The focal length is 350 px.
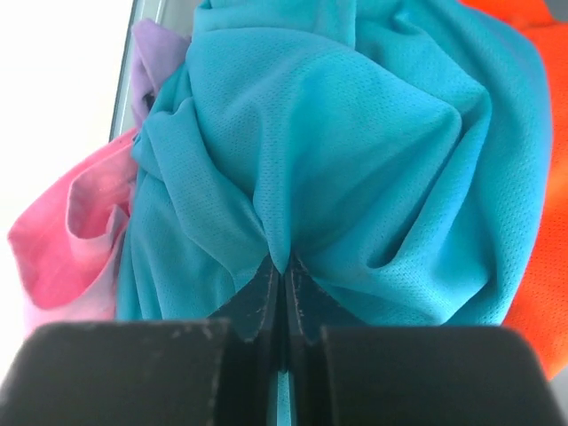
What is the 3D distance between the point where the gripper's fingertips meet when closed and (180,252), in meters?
0.05

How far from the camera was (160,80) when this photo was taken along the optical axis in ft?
0.54

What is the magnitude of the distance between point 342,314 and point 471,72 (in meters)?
0.11

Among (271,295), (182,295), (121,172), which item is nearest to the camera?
(271,295)

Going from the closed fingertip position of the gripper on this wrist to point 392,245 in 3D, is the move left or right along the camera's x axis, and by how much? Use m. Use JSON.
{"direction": "right", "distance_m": 0.040}

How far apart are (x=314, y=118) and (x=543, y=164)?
3.14 inches

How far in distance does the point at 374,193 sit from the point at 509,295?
2.37 inches

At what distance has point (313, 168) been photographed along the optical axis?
0.13m

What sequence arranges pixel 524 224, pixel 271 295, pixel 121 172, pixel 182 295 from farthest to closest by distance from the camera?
pixel 121 172 → pixel 182 295 → pixel 524 224 → pixel 271 295

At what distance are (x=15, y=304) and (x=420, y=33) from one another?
370 mm

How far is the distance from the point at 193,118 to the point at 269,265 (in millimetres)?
66

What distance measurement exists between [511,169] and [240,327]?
106 millimetres

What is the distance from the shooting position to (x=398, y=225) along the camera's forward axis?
0.409 ft

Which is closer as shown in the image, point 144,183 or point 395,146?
point 395,146

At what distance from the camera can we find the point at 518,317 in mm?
138

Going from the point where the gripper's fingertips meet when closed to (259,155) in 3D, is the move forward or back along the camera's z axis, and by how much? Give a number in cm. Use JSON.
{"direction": "back", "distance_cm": 2.7}

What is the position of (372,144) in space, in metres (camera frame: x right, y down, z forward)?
(0.032, -0.027, 0.125)

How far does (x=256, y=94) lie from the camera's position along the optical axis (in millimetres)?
120

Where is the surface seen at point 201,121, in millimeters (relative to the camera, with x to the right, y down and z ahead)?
(-33, -38, 136)

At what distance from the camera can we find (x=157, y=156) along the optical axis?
5.54 inches

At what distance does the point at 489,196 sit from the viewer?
4.78 inches

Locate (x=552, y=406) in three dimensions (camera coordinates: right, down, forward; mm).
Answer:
(23, 16, 29)

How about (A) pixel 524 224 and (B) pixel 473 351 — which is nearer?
(B) pixel 473 351

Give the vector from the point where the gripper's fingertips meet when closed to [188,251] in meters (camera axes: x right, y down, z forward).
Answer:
(-0.042, -0.003, 0.005)

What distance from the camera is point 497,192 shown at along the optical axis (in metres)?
0.12

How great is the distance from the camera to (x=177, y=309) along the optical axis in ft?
0.49
